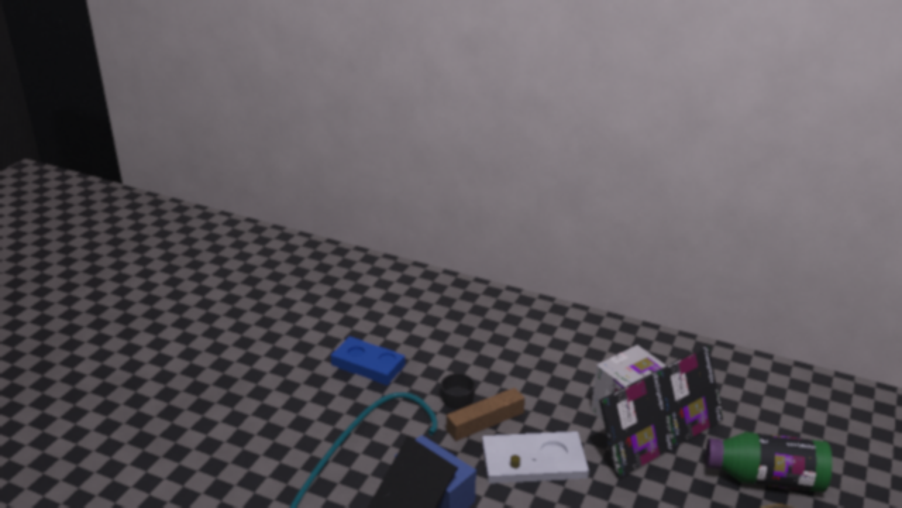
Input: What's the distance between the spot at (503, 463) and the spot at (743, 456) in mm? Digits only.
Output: 241
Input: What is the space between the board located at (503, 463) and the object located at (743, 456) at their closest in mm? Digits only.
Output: 121
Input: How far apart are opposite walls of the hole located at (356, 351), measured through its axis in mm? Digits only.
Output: 21
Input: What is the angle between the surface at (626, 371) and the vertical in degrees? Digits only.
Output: 90
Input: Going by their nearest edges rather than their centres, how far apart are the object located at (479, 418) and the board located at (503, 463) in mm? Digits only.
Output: 17
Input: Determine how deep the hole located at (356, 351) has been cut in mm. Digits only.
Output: 4
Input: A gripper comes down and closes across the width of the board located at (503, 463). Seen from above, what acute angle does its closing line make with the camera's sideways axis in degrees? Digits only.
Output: 85
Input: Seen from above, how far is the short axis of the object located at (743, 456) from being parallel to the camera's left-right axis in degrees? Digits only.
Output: 81
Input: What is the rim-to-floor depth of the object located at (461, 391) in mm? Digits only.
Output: 19
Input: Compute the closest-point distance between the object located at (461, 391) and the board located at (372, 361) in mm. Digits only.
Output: 62
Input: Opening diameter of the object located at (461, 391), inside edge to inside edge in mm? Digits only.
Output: 37
